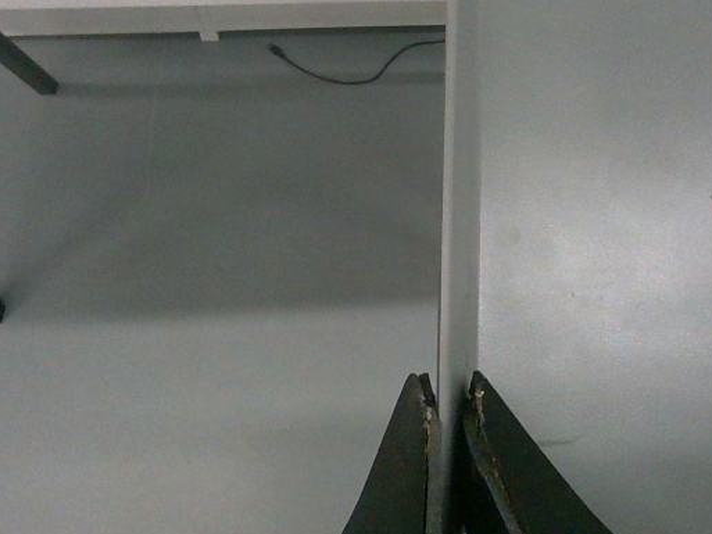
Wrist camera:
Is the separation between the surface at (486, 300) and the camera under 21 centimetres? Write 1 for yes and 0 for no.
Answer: 1
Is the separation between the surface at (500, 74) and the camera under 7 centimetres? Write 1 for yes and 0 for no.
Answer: 0
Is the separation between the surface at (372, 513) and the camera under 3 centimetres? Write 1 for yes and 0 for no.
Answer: 0
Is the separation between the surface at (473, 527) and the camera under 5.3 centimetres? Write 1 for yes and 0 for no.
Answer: 0
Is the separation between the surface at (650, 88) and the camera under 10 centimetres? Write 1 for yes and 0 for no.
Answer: 0
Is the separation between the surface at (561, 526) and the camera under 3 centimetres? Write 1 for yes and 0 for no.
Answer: 0
